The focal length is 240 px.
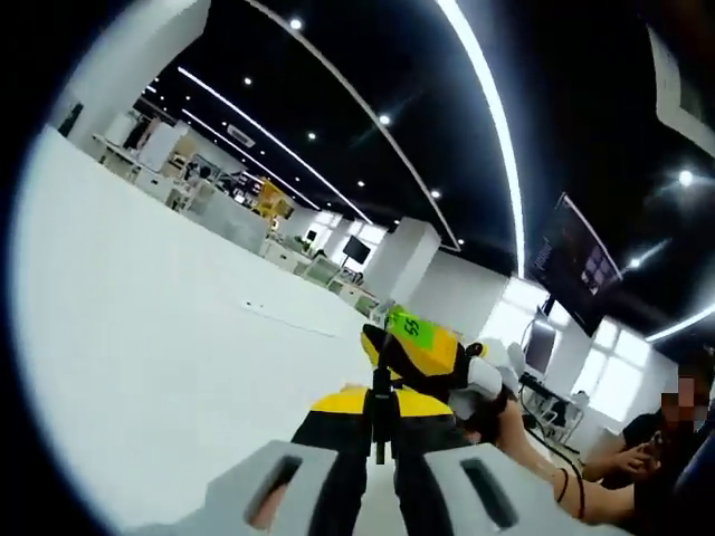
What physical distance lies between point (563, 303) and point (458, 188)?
301.8 cm

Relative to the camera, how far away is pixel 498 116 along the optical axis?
1390 mm

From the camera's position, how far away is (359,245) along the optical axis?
14.797ft

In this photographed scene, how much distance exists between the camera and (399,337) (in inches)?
5.36

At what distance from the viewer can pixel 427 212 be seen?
4544mm

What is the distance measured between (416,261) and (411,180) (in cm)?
162.9

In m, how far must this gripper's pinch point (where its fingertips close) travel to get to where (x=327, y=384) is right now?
0.197

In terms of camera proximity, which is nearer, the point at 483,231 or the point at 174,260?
the point at 174,260

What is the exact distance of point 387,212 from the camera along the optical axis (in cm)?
551.6

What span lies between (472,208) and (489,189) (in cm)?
68.1

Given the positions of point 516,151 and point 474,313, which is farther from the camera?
point 474,313

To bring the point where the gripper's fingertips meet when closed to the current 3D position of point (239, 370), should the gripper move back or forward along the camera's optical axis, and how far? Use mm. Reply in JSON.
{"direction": "forward", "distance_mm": 73}

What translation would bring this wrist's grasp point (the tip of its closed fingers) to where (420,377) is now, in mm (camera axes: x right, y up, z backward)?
(35, -23, -32)

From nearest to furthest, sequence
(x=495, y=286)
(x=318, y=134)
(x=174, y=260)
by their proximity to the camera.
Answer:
(x=174, y=260), (x=318, y=134), (x=495, y=286)

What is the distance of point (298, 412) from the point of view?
193 mm

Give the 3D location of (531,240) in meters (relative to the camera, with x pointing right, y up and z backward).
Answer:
(2.533, 0.570, -3.208)

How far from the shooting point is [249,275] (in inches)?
22.29

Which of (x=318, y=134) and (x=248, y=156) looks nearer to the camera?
(x=318, y=134)

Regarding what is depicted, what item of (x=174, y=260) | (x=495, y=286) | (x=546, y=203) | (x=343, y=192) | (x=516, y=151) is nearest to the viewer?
(x=174, y=260)

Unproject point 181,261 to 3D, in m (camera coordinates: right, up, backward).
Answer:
(-0.357, 0.025, -0.325)

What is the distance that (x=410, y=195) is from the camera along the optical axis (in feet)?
14.044

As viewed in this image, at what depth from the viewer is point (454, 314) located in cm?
510.0

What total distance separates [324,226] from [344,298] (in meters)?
3.200

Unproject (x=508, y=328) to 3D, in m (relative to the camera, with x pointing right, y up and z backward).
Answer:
(2.802, -1.117, -4.307)

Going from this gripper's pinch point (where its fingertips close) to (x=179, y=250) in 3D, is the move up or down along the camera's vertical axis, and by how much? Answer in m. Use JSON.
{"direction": "up", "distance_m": 0.102}

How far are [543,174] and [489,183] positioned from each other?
0.852m

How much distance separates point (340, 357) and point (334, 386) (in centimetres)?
12.1
